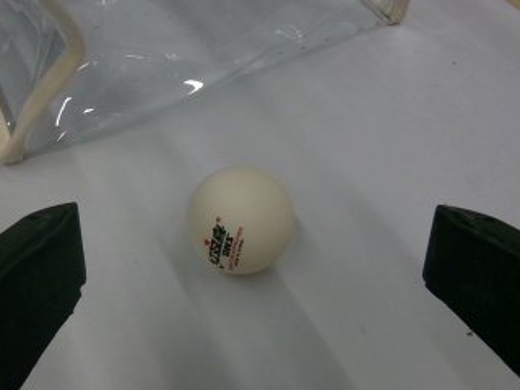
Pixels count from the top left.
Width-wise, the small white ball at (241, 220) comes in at 1.5 inches.
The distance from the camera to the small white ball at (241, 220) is 4.5 inches.
